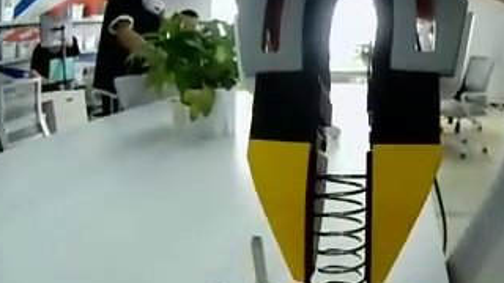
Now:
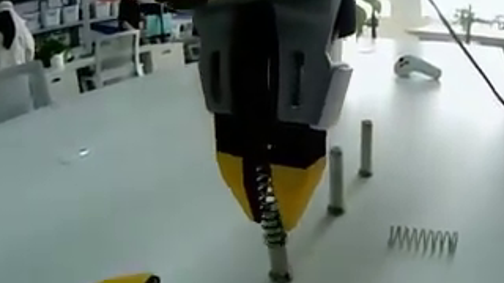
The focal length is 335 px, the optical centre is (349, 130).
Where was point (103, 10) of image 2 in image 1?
[9, 51]
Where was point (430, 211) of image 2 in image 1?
out of view
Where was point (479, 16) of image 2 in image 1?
hidden
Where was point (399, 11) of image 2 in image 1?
hidden
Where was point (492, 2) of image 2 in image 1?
hidden
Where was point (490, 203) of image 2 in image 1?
out of view
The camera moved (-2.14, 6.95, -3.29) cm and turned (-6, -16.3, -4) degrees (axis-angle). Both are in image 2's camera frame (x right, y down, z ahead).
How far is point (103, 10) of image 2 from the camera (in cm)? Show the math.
Match in image 1: (9, 51)
Lens distortion: too large to triangulate
Estimated depth ~ 353.5 cm
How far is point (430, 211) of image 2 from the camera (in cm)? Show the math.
Match in image 1: out of view, so can't triangulate
Estimated depth ~ 28.5 cm
